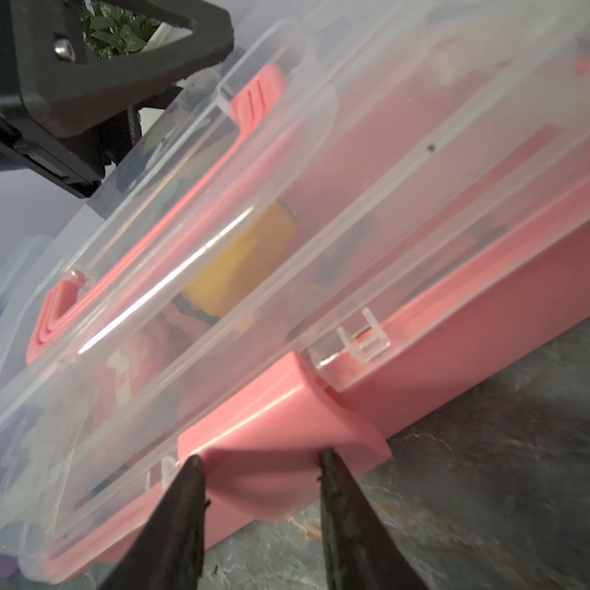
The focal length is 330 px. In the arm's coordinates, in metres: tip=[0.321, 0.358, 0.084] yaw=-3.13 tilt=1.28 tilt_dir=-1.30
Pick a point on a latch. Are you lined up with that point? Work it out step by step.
Latch: at (271, 409)
Going straight down, the gripper lands at: (260, 478)
Error right in the image ≈ 0.016 m
Error up in the image ≈ 0.011 m
Image right, in the arm's axes = (cos(yaw), sin(yaw)) = (cos(-3.13), sin(-3.13)) = (-1.000, -0.012)
Image up, in the arm's axes = (-sin(yaw), cos(yaw)) = (0.012, -1.000)
Move = error right · image right + error up · image up = 0.016 · (-1.000, -0.012) + 0.011 · (0.012, -1.000) = (-0.016, -0.011) m
Target = tip + move = (0.321, 0.358) + (-0.016, -0.011) = (0.305, 0.347) m
Length of the move = √((-0.016)² + (-0.011)²) = 0.019 m
Lined up (within 0.02 m)? 0.019 < 0.02, so yes
